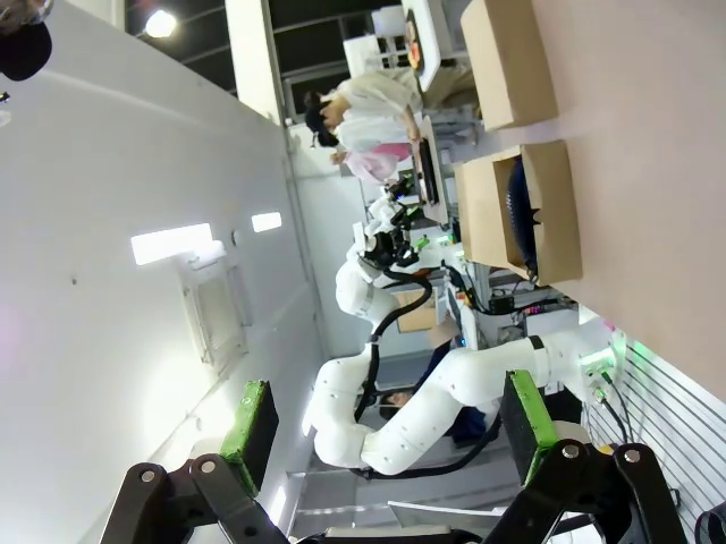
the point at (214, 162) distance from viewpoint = 3.21 meters
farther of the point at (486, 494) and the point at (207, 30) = The point at (207, 30)
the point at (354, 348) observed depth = 5.62 meters
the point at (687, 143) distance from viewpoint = 0.32 meters
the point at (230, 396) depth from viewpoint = 2.80 meters
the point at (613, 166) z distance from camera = 0.48 meters
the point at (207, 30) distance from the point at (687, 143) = 6.11 meters
